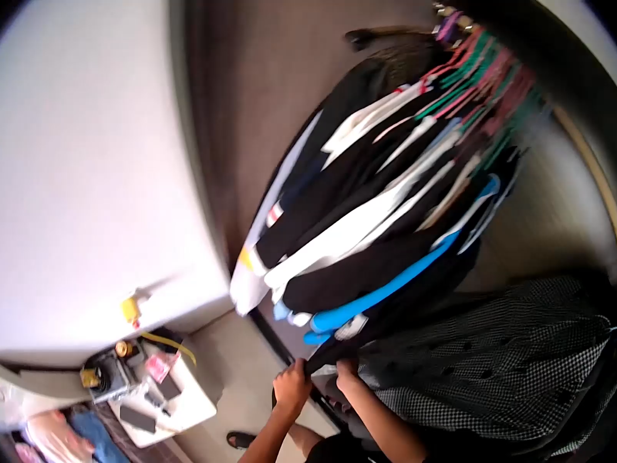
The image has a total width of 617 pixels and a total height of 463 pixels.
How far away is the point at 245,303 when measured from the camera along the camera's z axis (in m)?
0.595

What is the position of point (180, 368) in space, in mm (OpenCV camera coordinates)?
(-447, 473, 639)

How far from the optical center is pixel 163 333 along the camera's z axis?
0.695 meters

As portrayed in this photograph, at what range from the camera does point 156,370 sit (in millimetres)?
608

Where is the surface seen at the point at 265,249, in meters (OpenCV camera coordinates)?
(-0.069, 0.029, 0.377)

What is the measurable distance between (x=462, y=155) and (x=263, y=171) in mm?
298

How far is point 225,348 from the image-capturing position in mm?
1185

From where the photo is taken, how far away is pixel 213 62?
0.157m

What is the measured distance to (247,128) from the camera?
27.0 centimetres

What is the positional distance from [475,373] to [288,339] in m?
0.806

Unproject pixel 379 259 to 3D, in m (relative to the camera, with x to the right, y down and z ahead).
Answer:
(0.078, 0.031, 0.256)

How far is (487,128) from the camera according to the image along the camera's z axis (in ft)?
0.716

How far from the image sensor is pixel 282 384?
0.448m

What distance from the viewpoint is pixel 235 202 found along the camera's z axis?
0.387 metres

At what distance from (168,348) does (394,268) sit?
2.628 ft
